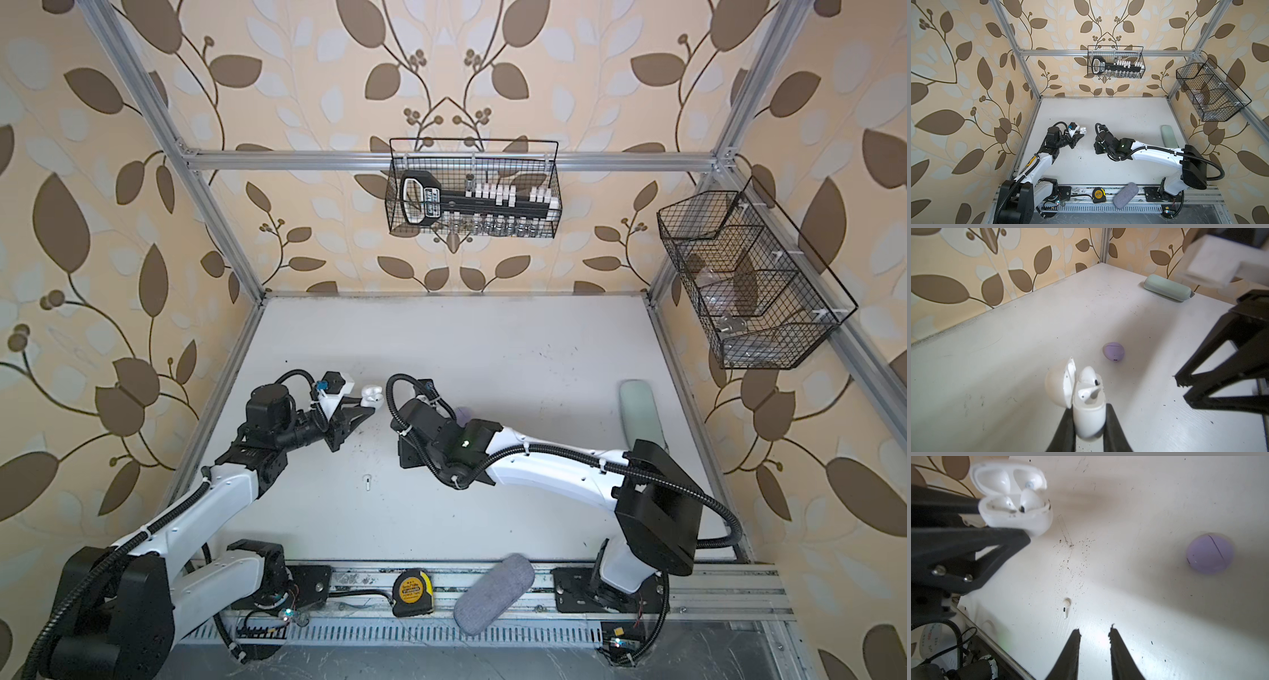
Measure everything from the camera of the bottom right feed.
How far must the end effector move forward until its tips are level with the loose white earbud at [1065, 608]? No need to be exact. Around 12 cm
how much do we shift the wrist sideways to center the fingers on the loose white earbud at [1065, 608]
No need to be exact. 5 cm to the left
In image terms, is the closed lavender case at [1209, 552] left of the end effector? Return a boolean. False
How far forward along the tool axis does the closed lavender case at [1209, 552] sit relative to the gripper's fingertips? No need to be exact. Around 9 cm
